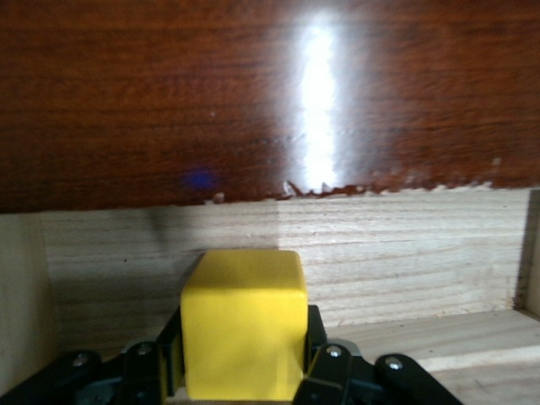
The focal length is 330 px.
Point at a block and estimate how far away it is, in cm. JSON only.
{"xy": [245, 297], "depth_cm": 12.7}
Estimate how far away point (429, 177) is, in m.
0.104
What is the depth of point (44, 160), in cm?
8.7
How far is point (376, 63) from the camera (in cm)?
9.7
